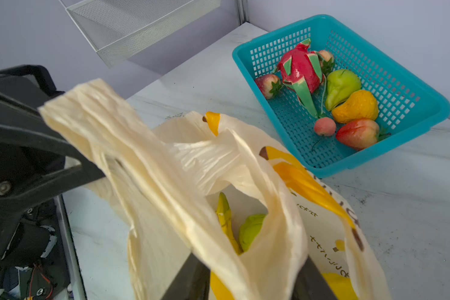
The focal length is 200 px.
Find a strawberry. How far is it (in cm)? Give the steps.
Location: (267, 84)
Edges: (264, 75), (275, 94)
Size in pixels = √((275 − 264)² + (94 − 75)²) = 22 px
Actual size ≈ 4.9 cm
Depth = focal length × actual size / size in pixels = 200 × 4.9 / 22 = 44.5 cm
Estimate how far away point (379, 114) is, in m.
0.427
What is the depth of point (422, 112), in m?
0.347
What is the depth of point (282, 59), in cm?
48.0
